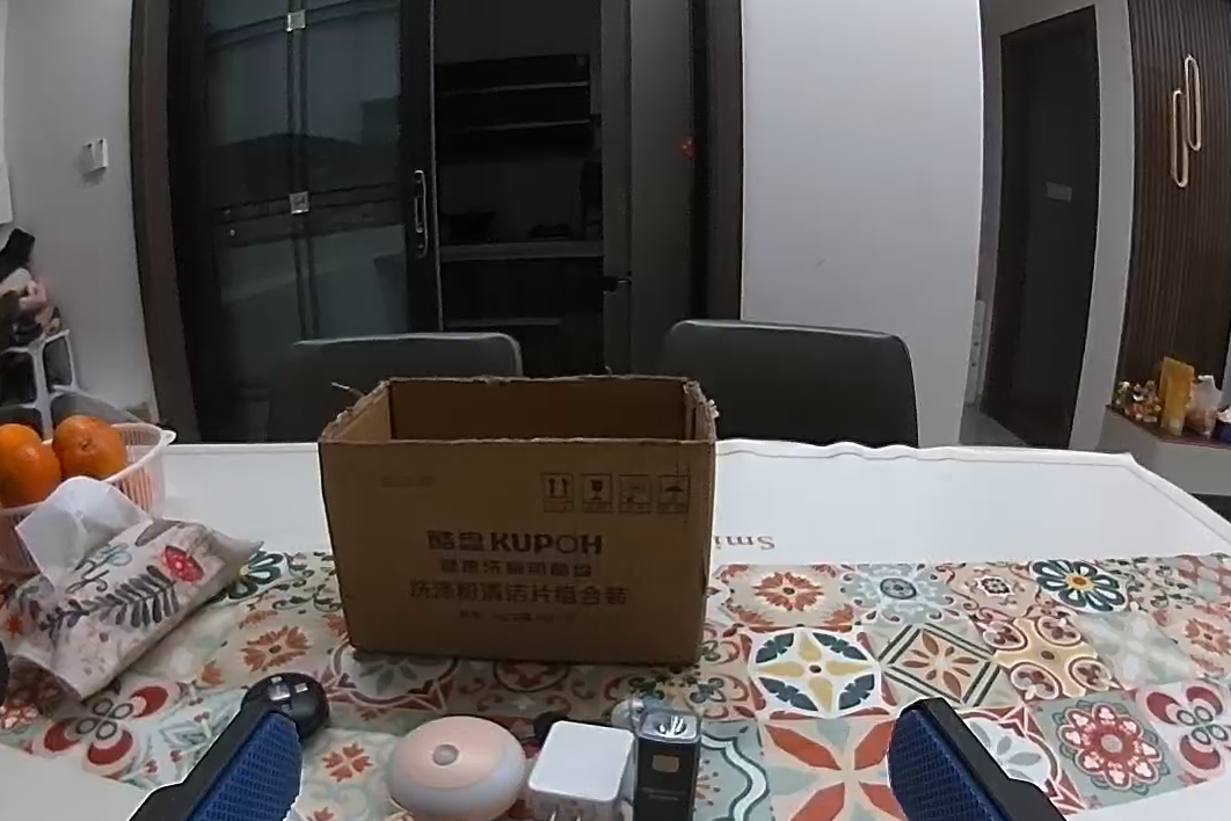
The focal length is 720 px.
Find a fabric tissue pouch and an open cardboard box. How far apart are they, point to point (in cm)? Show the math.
Fabric tissue pouch: pixel (116, 587), depth ≈ 42.2 cm
Open cardboard box: pixel (516, 562), depth ≈ 42.0 cm
Difference across the image ≈ 29.2 cm
Depth difference = 42.2 - 42.0 = 0.2 cm
Straight-line distance = √(difference across the image² + depth difference²) = √(29.2² + 0.2²) = 29.2 cm
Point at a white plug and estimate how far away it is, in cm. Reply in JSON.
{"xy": [578, 777], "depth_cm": 32.8}
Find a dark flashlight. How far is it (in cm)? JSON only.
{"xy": [663, 777], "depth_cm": 29.7}
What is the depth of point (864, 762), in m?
0.355
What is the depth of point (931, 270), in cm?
148.8
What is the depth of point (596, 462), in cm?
38.8
